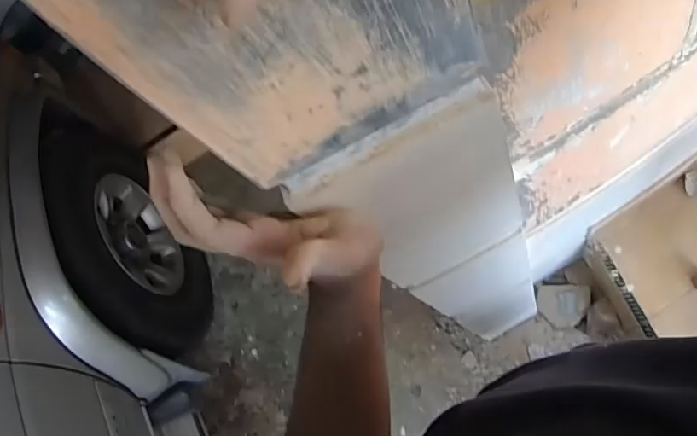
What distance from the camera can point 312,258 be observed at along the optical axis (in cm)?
28.4

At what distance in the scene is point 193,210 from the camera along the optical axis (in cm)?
29.8

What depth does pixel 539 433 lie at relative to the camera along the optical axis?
0.299m

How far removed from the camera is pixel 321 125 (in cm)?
28.9

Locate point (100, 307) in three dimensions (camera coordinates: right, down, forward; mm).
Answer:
(-578, 230, 1126)

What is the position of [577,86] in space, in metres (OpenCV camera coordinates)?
(0.254, -0.138, 0.525)

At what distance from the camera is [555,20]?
1.331 feet

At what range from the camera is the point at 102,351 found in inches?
43.18

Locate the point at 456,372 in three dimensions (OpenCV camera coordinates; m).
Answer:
(0.315, 0.468, 1.494)

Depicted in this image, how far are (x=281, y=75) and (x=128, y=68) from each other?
0.074 m

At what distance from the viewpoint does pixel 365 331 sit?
1.264 ft

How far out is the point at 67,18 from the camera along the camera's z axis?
17.0cm

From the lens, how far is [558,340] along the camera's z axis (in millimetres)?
1405
